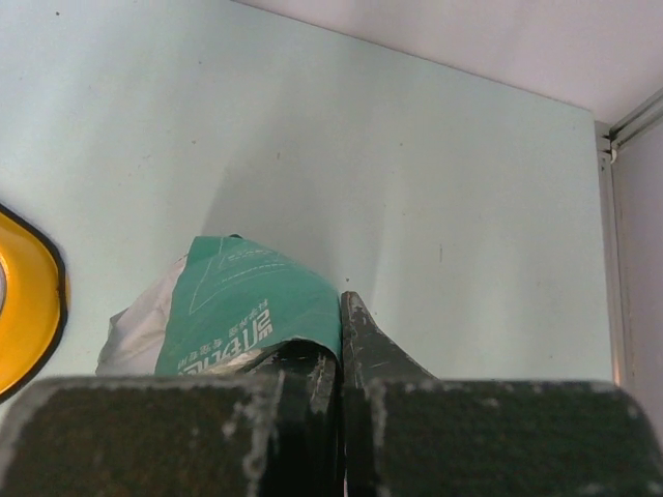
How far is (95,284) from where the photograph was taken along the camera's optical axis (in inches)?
18.76

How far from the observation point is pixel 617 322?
609mm

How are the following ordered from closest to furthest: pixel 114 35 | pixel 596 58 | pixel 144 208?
pixel 144 208, pixel 114 35, pixel 596 58

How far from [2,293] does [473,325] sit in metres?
0.50

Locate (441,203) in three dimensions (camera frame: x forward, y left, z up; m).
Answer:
(0.599, -0.149, 0.061)

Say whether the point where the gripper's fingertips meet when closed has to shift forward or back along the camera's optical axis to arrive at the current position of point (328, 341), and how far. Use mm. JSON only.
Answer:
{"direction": "back", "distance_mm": 50}

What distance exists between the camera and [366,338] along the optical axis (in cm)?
10.1

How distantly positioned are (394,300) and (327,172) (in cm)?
18.6

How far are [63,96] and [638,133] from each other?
0.84 metres

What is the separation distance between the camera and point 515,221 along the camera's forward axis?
2.013 feet

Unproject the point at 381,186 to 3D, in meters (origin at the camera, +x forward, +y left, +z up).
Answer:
(0.589, -0.067, 0.081)

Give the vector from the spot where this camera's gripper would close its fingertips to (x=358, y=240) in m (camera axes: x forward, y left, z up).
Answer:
(0.406, -0.031, 0.027)

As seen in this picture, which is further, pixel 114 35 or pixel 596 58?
pixel 596 58

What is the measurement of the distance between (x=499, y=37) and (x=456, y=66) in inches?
3.09

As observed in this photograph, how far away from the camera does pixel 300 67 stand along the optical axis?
0.63 m

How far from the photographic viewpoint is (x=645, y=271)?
2.069 ft

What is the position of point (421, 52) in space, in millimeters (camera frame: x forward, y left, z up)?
(680, -138, 302)

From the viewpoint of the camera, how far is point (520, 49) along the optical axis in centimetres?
64.2

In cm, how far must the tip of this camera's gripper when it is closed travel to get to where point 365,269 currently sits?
39.6

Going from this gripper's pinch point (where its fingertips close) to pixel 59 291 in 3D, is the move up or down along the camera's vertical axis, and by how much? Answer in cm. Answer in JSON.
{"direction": "down", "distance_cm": 2.6}

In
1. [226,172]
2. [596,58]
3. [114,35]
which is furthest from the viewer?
[596,58]

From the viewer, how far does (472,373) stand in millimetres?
525

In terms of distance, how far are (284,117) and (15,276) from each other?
355 mm

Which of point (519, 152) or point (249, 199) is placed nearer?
point (249, 199)

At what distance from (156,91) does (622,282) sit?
70.0 centimetres

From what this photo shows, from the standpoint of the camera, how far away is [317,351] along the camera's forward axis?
9.3cm

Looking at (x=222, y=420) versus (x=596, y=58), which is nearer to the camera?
(x=222, y=420)
